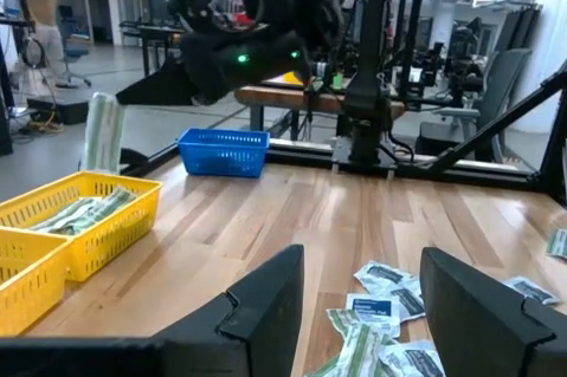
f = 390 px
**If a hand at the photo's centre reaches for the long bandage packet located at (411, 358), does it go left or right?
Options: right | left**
right

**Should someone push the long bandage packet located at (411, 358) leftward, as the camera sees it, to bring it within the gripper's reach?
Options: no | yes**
yes

